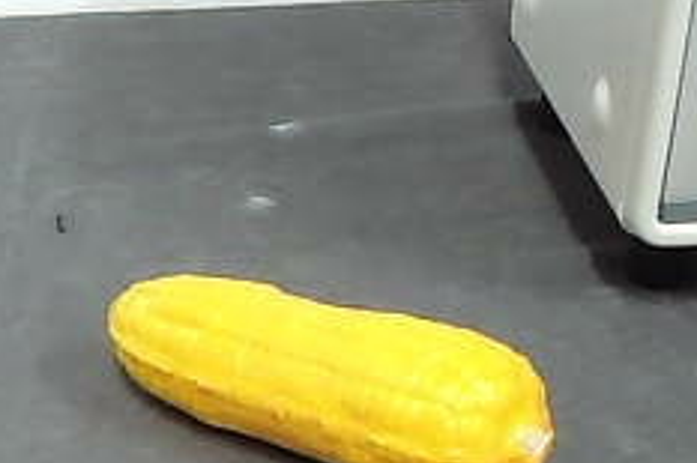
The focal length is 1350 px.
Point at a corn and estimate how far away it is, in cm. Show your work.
Pixel: (330, 386)
Edge pixels: (311, 459), (349, 309)
Span in the image = sqrt((349 - 311)^2 + (459 - 309)^2) = 155 px
Real span ≈ 4.1 cm
Depth = focal length * real span / span in the image = 1350 * 4.1 / 155 = 35.7 cm
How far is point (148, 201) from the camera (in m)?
0.53
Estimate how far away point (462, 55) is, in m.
0.66
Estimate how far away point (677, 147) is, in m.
0.40
